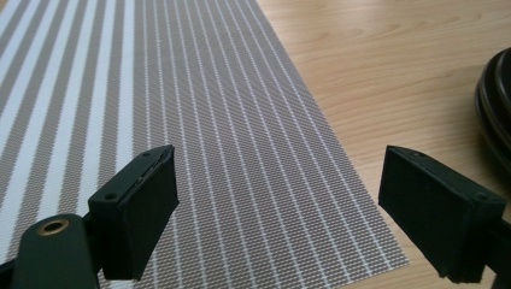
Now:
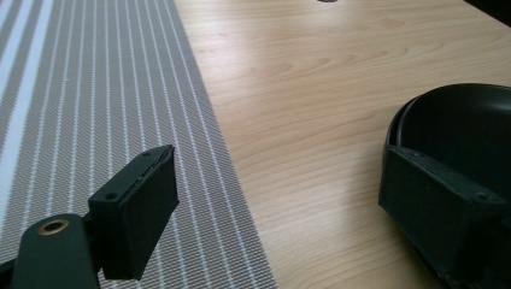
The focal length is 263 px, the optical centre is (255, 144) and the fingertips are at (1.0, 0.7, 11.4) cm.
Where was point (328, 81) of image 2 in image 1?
[401, 44]
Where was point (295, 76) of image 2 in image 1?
[367, 40]
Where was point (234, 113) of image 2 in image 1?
[315, 70]
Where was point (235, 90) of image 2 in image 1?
[313, 51]
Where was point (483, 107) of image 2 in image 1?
out of view
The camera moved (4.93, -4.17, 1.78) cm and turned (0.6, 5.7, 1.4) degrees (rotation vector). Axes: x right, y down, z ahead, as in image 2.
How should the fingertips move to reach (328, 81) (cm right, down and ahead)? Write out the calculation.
Same point in image 1: (401, 44)
Lens distortion: small
Without the rotation = (401, 44) rotated by (-0.6, -5.7, -1.4) degrees = (366, 49)
Disparity in x = 366 − 328 = 38 px
Pixels from centre = 366 − 255 = 111 px
Depth = (focal length × move right − pixels from centre × move ahead) ÷ disparity = (263 × 4.93 − 111 × 1.78) ÷ 38 = (1296.59 − 197.58) ÷ 38 = 1099.01 ÷ 38 = 28.9 cm
Right of the camera = (x − centre x) × depth ÷ focal length = (328 − 255) × 28.9 ÷ 263 = 8.0 cm
Down from the camera = (y − centre y) × depth ÷ focal length = (81 − 144) × 28.9 ÷ 263 = -6.9 cm
Offset = (right, down, depth) − fingertips = (8.0, -6.9, 28.9) − (1.0, 0.7, 11.4) = (7.0, -7.6, 17.5) cm
Between the fingers? no
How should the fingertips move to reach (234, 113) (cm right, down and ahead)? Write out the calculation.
Same point in image 1: (315, 70)
Lens distortion: small
Without the rotation = (315, 70) rotated by (-0.6, -5.7, -1.4) degrees = (286, 73)
Disparity in x = 286 − 234 = 52 px
Pixels from centre = 286 − 255 = 31 px
Depth = (focal length × move right − pixels from centre × move ahead) ÷ disparity = (263 × 4.93 − 31 × 1.78) ÷ 52 = (1296.59 − 55.18) ÷ 52 = 1241.41 ÷ 52 = 23.9 cm
Right of the camera = (x − centre x) × depth ÷ focal length = (234 − 255) × 23.9 ÷ 263 = -1.9 cm
Down from the camera = (y − centre y) × depth ÷ focal length = (113 − 144) × 23.9 ÷ 263 = -2.8 cm
Offset = (right, down, depth) − fingertips = (-1.9, -2.8, 23.9) − (1.0, 0.7, 11.4) = (-2.9, -3.5, 12.5) cm
Between the fingers? no
